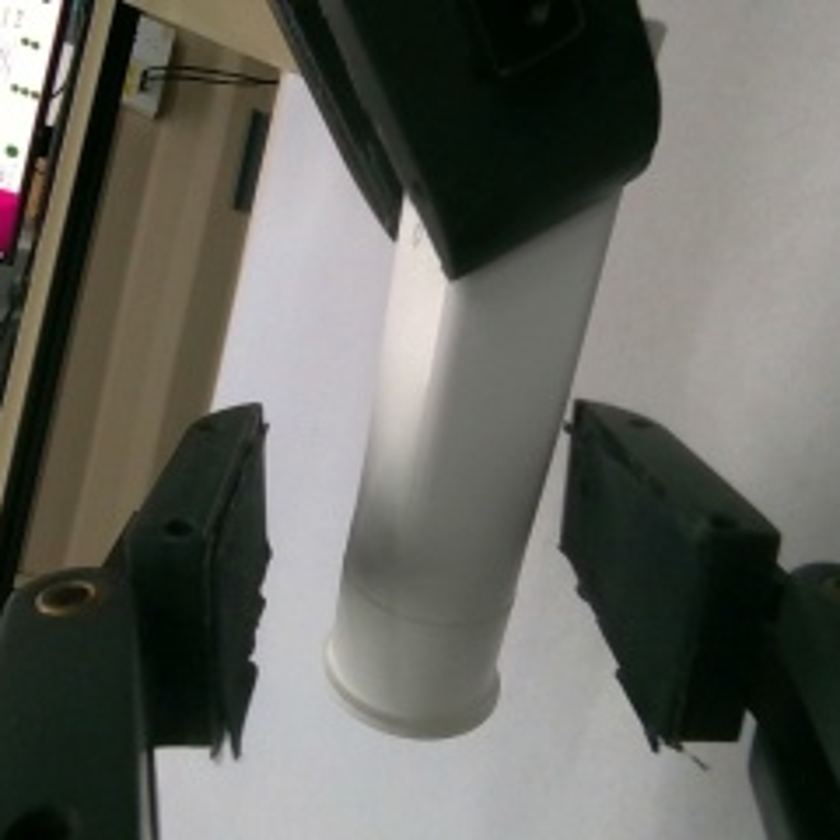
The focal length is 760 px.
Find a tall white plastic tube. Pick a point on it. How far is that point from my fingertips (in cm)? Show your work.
Where the fingertips would meet: at (405, 470), depth ~ 11.4 cm
Tall white plastic tube: at (484, 330), depth ~ 8.4 cm
Ahead = object depth - fingertip depth = 8.4 - 11.4 = -3.0 cm
Right of the fingertips ~ 0.6 cm
Down from the fingertips ~ -1.7 cm
Distance = sqrt(ahead**2 + right**2 + down**2) = sqrt((-3.0)**2 + 0.6**2 + (-1.7)**2) = 3.5 cm
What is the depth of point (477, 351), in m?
0.085
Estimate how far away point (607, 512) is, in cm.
8.7
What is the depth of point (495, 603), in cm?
9.9
